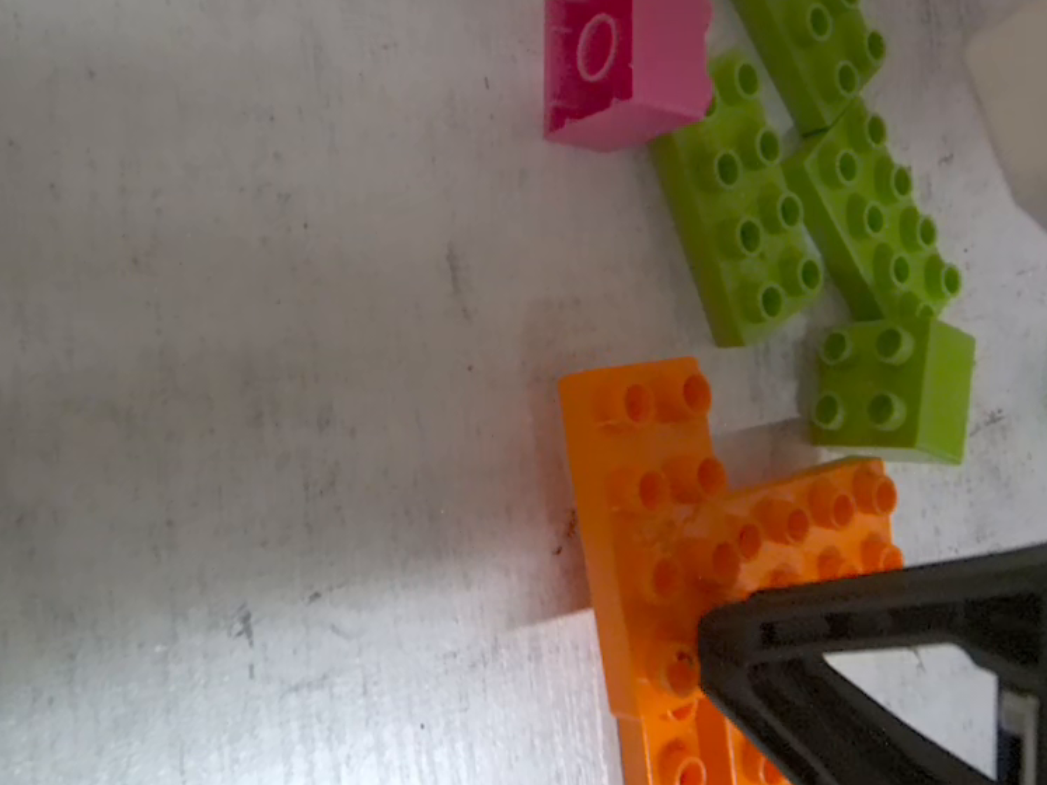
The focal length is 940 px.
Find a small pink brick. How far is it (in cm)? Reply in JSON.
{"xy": [631, 18], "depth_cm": 18.6}
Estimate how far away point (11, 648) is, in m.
0.152
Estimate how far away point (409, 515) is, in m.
0.189
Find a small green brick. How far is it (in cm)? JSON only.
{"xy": [723, 181], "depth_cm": 22.4}
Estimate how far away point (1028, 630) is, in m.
0.138
